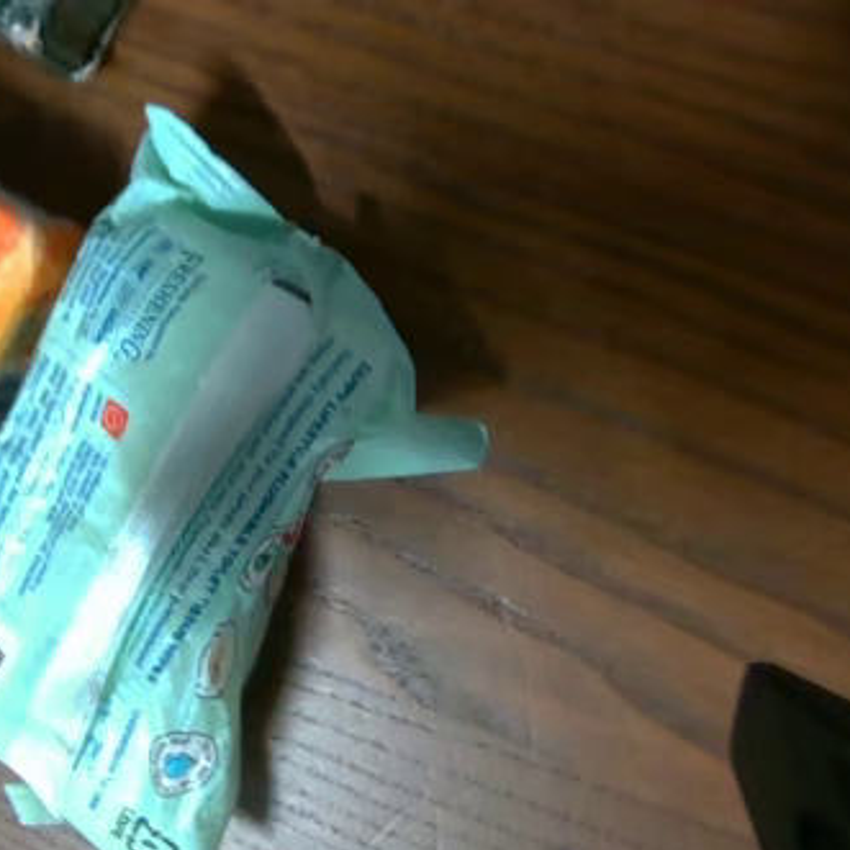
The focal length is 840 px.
the mint wipes pack located at (219, 389) side relative to gripper (left/right): left
the mint wipes pack located at (219, 389) ahead of fingertips along the approach axis: 0.046 metres
up/down move to align with the mint wipes pack located at (219, 389) (tool frame): up 0.028 metres
